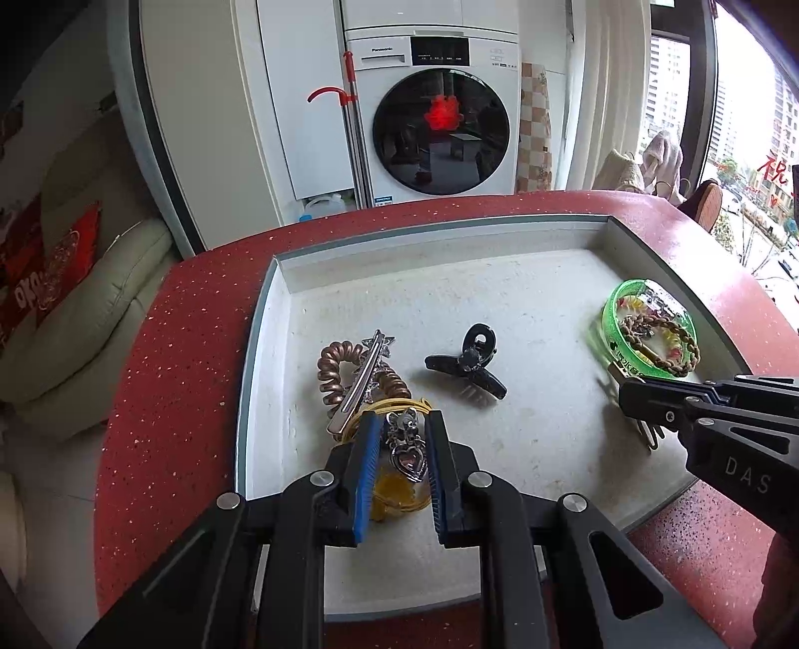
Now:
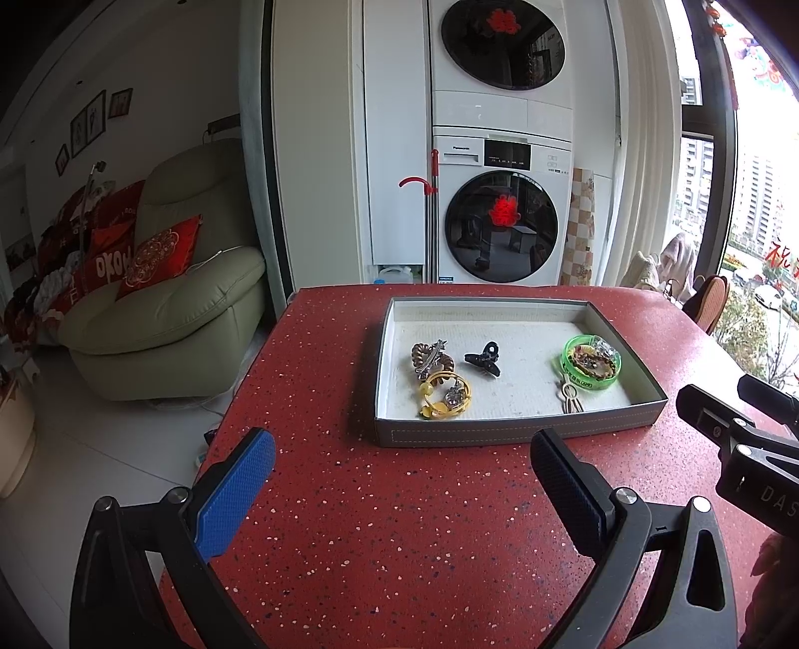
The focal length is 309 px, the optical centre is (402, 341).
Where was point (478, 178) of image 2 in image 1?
[406, 80]
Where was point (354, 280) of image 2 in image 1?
[271, 224]
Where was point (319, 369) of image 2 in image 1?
[178, 424]
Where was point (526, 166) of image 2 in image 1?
[464, 61]
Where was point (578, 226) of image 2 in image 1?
[532, 125]
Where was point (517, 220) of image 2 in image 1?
[460, 123]
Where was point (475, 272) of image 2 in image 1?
[417, 187]
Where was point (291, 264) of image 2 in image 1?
[197, 224]
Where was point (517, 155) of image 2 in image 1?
[452, 50]
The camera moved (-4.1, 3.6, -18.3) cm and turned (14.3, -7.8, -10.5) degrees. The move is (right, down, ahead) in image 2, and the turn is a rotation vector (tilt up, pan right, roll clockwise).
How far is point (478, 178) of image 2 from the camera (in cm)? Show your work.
Same point in image 1: (406, 80)
Lens distortion: too large to triangulate
Depth by eye ≈ 107.3 cm
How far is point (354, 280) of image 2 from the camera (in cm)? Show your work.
Same point in image 1: (271, 224)
Lens distortion: too large to triangulate
Depth by eye ≈ 105.7 cm
